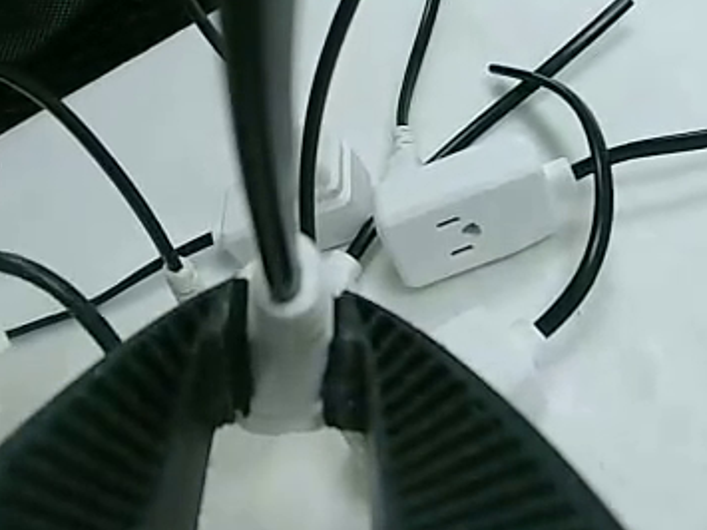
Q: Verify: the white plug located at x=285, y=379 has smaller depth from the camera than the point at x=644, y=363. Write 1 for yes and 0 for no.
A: 1
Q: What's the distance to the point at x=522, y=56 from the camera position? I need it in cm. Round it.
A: 31 cm
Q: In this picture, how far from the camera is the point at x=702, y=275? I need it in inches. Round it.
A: 9 in
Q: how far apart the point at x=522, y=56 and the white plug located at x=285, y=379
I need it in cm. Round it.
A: 22 cm
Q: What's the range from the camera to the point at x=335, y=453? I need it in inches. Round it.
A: 10 in
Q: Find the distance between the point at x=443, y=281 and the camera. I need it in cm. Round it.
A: 28 cm
